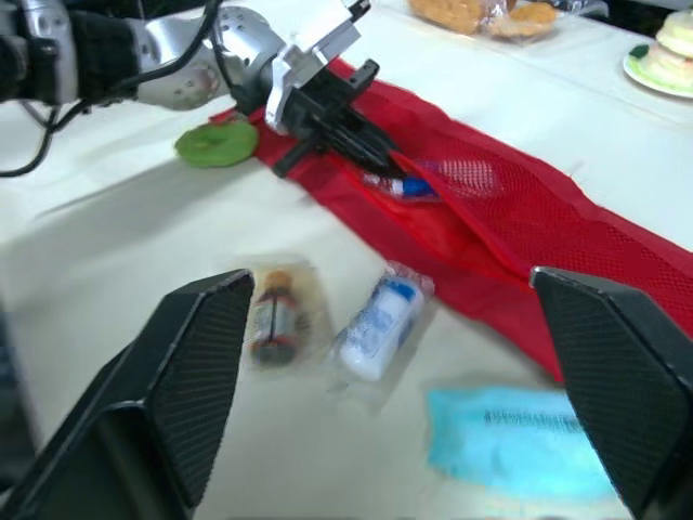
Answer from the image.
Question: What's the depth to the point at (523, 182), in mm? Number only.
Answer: 348

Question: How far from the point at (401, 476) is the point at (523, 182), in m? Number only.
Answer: 0.251

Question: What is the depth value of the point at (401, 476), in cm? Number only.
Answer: 20.8

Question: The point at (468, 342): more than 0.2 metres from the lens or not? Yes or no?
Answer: Yes.

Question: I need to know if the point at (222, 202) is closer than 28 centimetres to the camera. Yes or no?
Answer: No.

